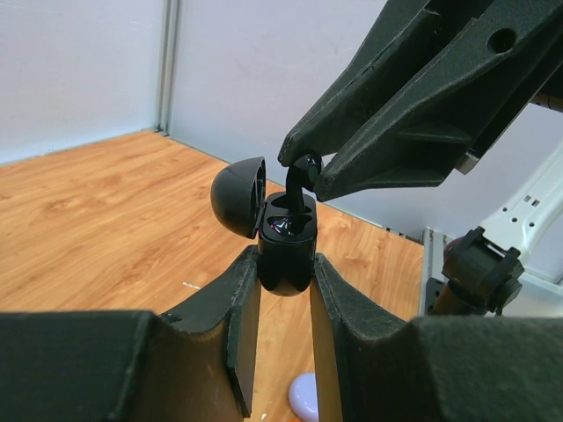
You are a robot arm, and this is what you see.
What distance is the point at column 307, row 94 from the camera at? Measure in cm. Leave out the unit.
77.1
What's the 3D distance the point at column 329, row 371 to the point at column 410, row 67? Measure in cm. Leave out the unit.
12.2
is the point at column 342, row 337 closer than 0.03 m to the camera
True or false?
False.
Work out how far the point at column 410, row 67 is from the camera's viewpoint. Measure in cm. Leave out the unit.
14.0
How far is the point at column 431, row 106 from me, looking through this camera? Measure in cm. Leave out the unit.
12.4
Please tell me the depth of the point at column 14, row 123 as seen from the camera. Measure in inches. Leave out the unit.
23.3
